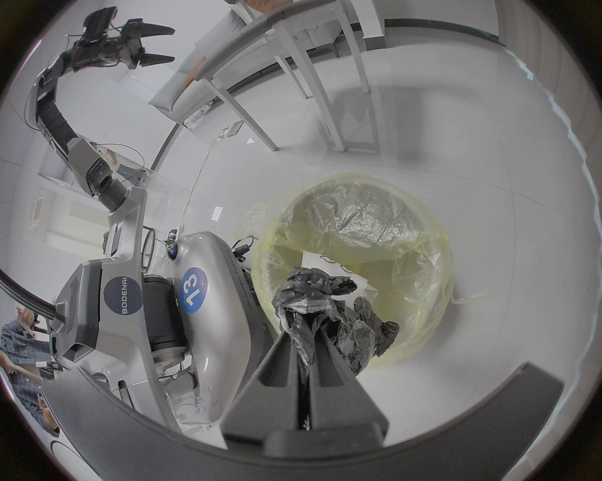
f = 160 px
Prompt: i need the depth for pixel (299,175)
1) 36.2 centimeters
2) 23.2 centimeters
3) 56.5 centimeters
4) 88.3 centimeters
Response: 3)

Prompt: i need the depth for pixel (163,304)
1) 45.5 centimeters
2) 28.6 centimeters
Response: 2)

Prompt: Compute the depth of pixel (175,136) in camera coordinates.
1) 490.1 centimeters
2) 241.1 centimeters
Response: 2)

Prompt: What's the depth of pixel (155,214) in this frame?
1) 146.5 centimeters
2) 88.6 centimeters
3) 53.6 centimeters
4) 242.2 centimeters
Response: 1)

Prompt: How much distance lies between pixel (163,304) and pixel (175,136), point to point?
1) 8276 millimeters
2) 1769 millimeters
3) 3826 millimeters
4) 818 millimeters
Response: 3)

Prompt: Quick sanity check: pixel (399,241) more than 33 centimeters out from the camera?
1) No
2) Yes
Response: 1)

